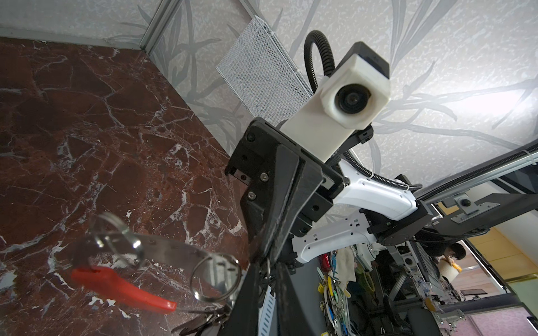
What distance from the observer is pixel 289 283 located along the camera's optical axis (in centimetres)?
7.8

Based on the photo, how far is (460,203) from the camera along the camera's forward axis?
0.642 metres

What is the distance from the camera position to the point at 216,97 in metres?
0.732

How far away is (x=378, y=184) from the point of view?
338mm

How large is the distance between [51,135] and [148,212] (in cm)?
21.2

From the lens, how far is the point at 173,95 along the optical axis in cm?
66.8

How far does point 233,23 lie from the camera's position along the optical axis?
2.025 feet

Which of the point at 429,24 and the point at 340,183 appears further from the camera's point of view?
the point at 429,24

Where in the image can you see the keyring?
(174, 252)

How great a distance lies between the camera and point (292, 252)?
48.2cm

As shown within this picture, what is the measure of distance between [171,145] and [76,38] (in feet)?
1.095

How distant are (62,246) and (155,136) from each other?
304 millimetres

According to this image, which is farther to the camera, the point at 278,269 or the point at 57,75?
the point at 57,75

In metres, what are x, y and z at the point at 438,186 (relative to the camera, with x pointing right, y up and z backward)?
(0.593, -0.062, -0.658)

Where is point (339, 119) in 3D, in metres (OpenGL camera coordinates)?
(0.049, 0.031, -0.130)

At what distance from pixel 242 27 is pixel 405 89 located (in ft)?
1.799

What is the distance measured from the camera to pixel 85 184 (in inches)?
13.85

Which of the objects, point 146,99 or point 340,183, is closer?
point 340,183
